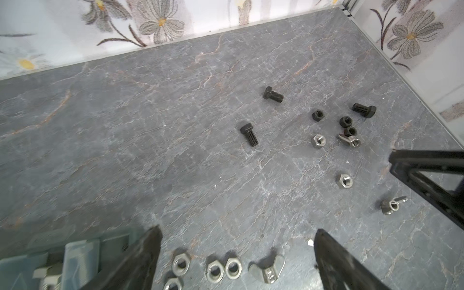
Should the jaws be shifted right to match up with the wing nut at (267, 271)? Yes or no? yes
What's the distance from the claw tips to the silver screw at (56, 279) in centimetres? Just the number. 25.6
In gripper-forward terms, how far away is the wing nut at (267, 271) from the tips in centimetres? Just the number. 7.0
